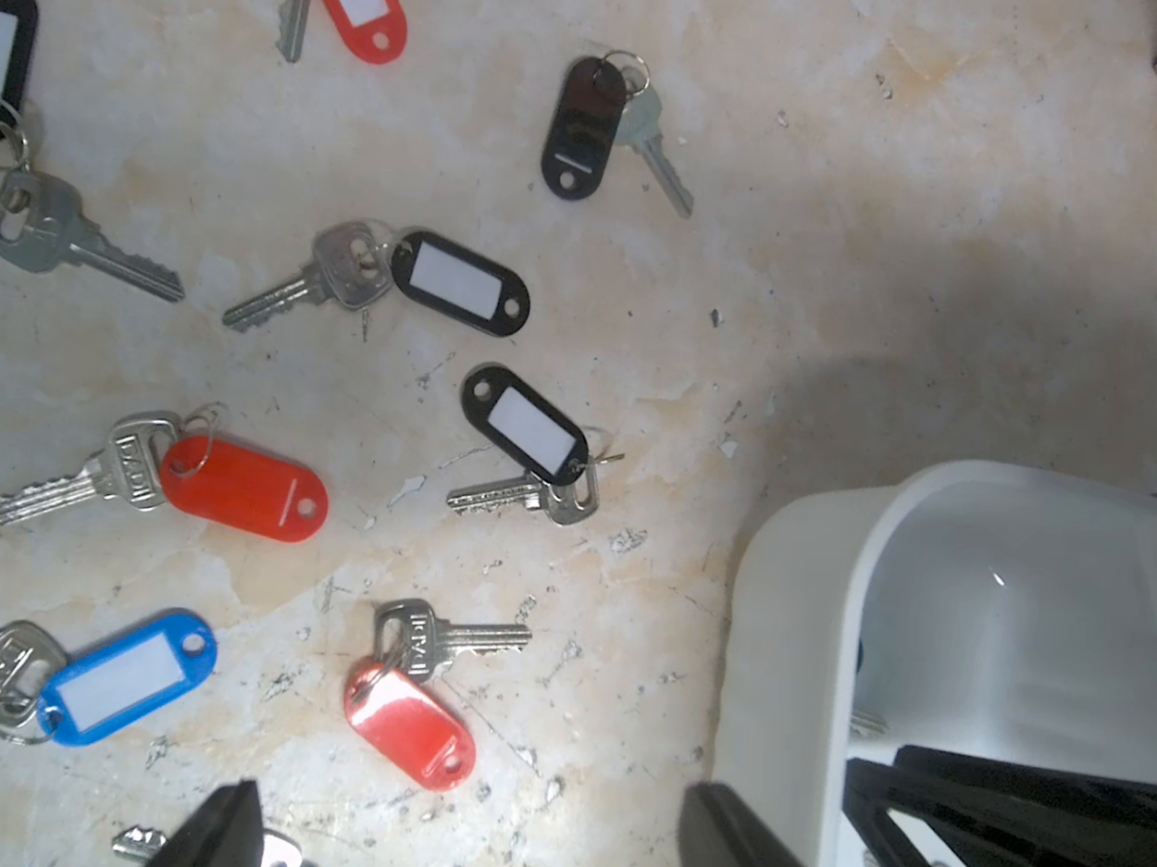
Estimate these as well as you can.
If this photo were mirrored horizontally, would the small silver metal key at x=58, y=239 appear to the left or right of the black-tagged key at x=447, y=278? right
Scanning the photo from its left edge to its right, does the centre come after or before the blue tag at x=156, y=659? after
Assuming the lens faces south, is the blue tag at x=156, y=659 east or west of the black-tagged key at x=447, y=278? east
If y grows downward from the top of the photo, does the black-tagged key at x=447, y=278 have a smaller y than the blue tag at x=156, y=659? yes
